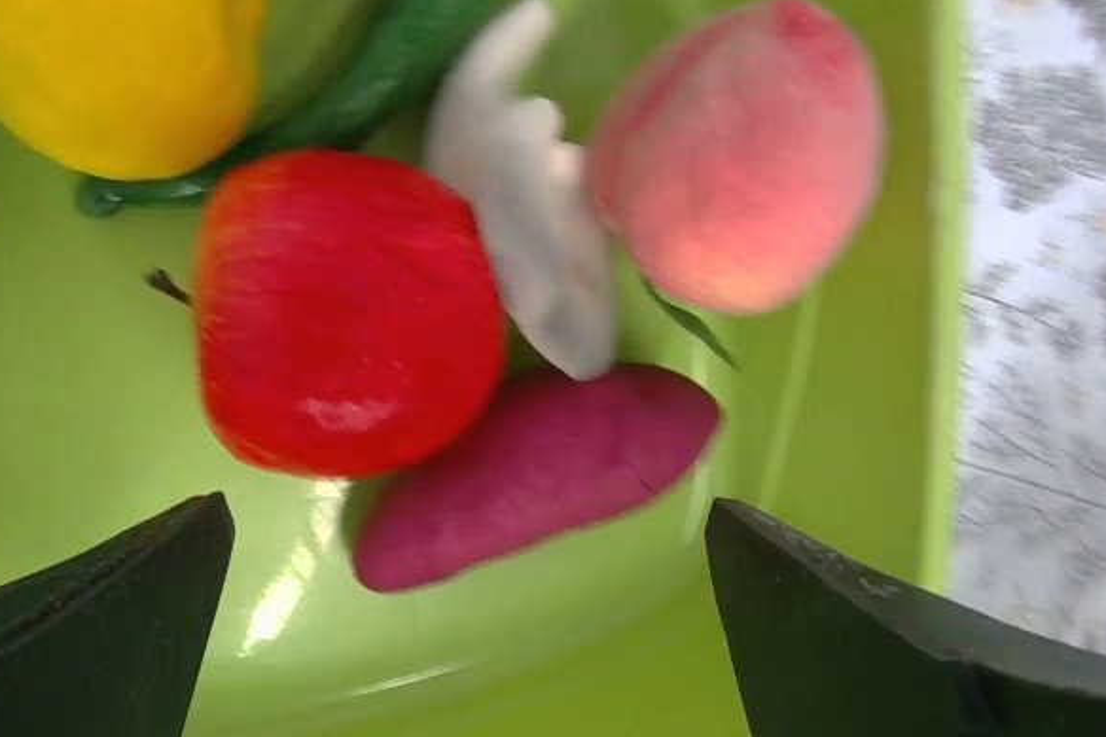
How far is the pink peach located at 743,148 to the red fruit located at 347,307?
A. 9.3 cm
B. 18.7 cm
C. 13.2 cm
A.
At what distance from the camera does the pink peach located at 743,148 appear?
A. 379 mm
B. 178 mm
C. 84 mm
B.
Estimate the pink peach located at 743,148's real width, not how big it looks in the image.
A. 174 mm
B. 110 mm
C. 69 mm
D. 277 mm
C.
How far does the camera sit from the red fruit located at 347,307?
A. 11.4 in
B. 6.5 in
B.
